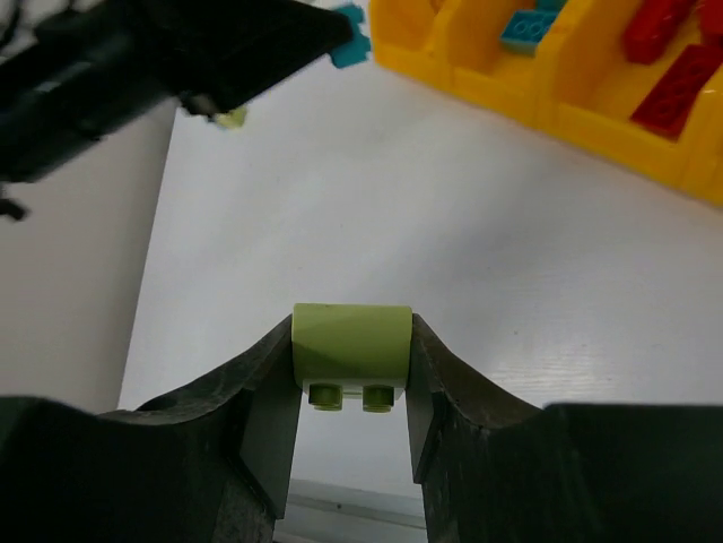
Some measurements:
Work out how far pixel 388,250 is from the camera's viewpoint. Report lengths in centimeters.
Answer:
Approx. 47.0 cm.
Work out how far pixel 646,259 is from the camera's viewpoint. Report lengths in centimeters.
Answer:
Approx. 31.8 cm.
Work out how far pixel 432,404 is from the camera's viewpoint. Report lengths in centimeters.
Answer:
Approx. 7.8 cm.
